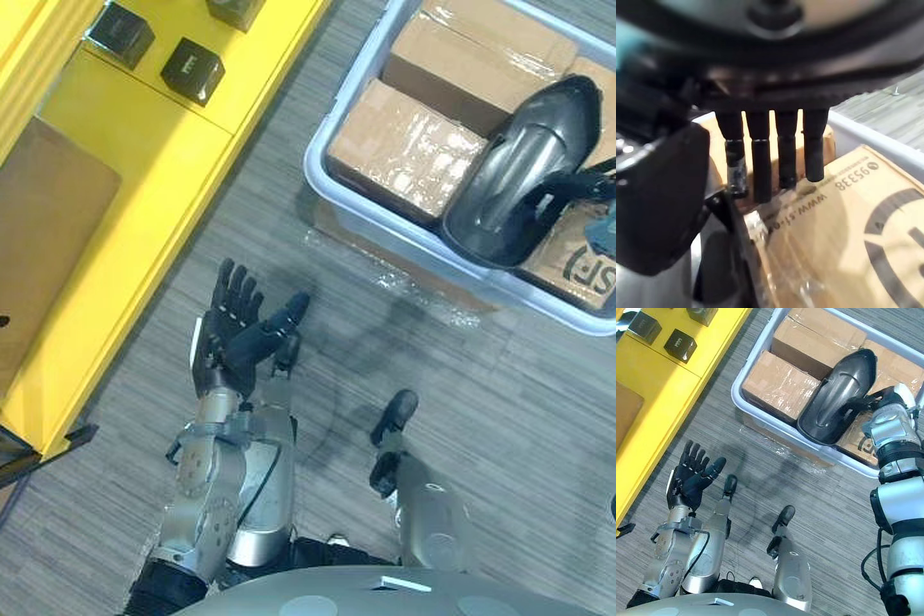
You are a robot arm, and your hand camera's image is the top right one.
* **point (x=747, y=254) depth estimate (cm):** 9.4
* **point (x=845, y=258) z distance from camera (cm):** 12.8
* **viewer distance to point (x=753, y=286) (cm):** 8.9
* **point (x=806, y=126) depth estimate (cm):** 11.1
* **d(point (x=845, y=258), point (x=857, y=257)) (cm):** 0.8
* **point (x=914, y=238) z-depth (cm):** 13.0
* **distance camera to point (x=805, y=298) (cm):** 11.5
